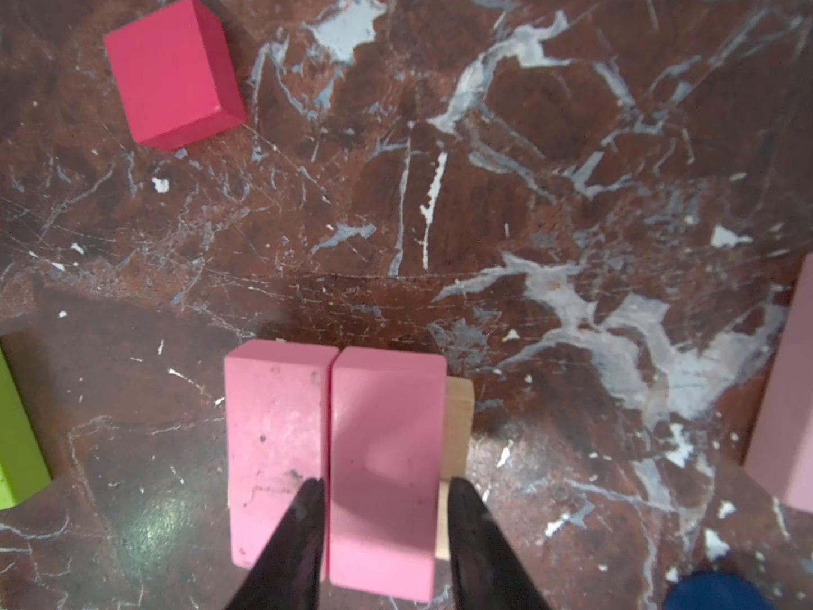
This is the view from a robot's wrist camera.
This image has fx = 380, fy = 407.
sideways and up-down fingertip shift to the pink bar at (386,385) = Right: 2mm and up: 23mm
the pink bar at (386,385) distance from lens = 95mm
